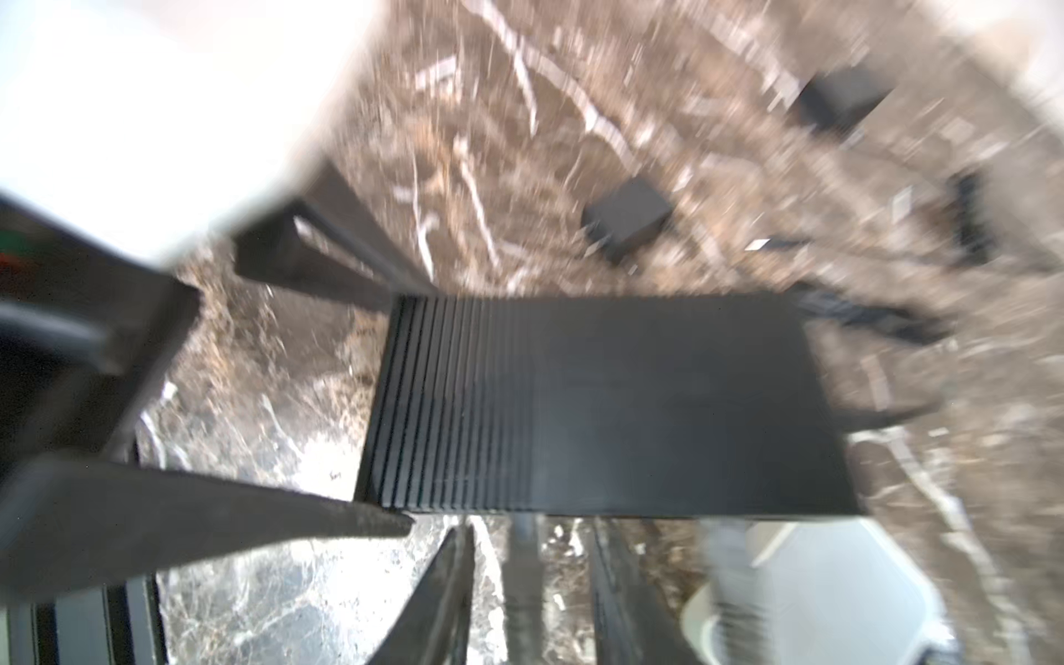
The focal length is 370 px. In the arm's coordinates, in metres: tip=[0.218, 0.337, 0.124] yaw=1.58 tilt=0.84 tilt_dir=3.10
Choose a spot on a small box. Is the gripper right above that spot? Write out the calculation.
Small box: pixel (622, 220)
Spot straight below the gripper: (524, 532)
Gap right in the picture ≈ 0.063 m
Gap up in the picture ≈ 0.154 m
Picture right, in the arm's axes = (cos(yaw), sin(yaw)) = (cos(1.58), sin(1.58)) = (-0.009, 1.000)
Picture up, in the arm's axes = (-sin(yaw), cos(yaw)) = (-1.000, -0.009)
Move = gap right × picture right + gap up × picture up = 0.063 × (-0.009, 1.000) + 0.154 × (-1.000, -0.009) = (-0.155, 0.062) m
Target = tip + move = (0.218, 0.337) + (-0.155, 0.062) = (0.063, 0.399) m
Length of the move = √((-0.155)² + 0.062²) = 0.167 m
Lined up (within 0.02 m)? 0.167 ≥ 0.02, so no
